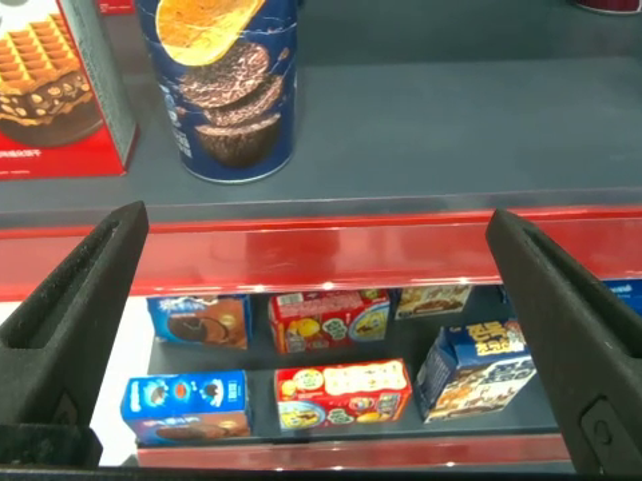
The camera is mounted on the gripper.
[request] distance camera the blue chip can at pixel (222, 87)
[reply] 19.5 cm
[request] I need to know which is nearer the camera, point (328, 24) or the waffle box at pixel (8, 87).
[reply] The waffle box at pixel (8, 87)
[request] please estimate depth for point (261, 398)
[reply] 54.3 cm
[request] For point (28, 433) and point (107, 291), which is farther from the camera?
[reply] Point (107, 291)
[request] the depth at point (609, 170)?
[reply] 25.9 cm
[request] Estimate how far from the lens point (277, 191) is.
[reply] 23.4 cm
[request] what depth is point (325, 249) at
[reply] 22.1 cm
